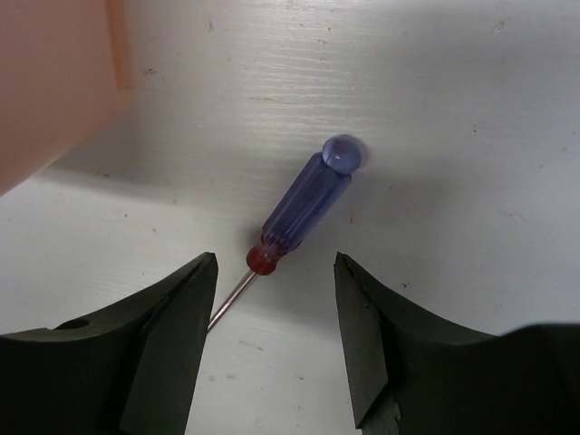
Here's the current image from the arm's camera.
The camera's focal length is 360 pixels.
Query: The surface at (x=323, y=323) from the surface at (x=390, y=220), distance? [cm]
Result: 7.1 cm
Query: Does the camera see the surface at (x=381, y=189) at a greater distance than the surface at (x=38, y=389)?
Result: yes
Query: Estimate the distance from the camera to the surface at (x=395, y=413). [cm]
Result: 7.1 cm
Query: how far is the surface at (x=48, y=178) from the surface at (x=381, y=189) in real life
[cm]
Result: 16.6 cm
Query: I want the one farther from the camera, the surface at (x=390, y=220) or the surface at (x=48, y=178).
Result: the surface at (x=48, y=178)
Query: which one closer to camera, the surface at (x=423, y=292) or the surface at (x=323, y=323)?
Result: the surface at (x=423, y=292)
